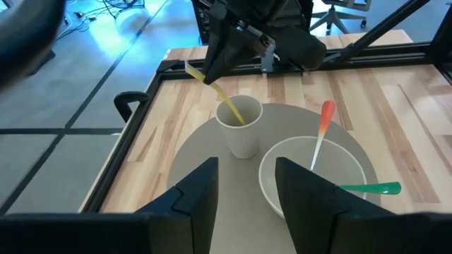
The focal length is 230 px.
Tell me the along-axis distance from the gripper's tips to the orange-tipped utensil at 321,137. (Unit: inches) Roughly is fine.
10 inches
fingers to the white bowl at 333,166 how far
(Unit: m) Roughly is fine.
0.31 meters
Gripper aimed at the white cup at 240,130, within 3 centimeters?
No
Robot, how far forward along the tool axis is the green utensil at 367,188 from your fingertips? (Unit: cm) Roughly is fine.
17 centimeters
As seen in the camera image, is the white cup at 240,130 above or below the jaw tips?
Above
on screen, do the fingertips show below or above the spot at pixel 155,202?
Above
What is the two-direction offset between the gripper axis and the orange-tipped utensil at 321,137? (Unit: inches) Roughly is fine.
6 inches right; 3 inches down
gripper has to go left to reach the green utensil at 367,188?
No
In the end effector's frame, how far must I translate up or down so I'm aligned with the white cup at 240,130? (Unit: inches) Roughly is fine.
3 inches down
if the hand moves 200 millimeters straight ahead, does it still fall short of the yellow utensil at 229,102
Yes
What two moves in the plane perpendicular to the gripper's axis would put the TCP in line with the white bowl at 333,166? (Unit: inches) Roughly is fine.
6 inches right; 5 inches down
